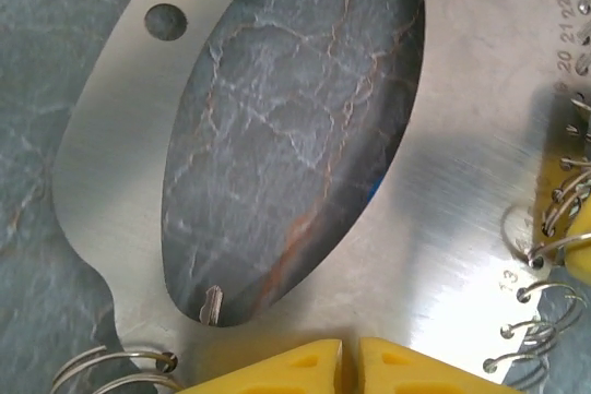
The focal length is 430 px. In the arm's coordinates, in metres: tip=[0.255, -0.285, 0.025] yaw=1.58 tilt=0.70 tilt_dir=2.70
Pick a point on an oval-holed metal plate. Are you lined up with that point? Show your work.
Oval-holed metal plate: at (471, 155)
Going straight down, the gripper lands at: (329, 346)
Gap right in the image ≈ 0.036 m
Gap up in the image ≈ 0.050 m
Image right, in the arm's axes = (cos(yaw), sin(yaw)) = (cos(1.58), sin(1.58)) = (-0.009, 1.000)
Image up, in the arm's axes = (-sin(yaw), cos(yaw)) = (-1.000, -0.009)
Move = gap right * image right + gap up * image up = 0.036 * (-0.009, 1.000) + 0.050 * (-1.000, -0.009) = (-0.050, 0.036) m
New position = tip + move = (0.255, -0.285) + (-0.050, 0.036) = (0.205, -0.249) m
Length of the move = sqrt((-0.050)^2 + 0.036^2) = 0.062 m
Lined up (within 0.02 m)? 0.062 >= 0.02, so no
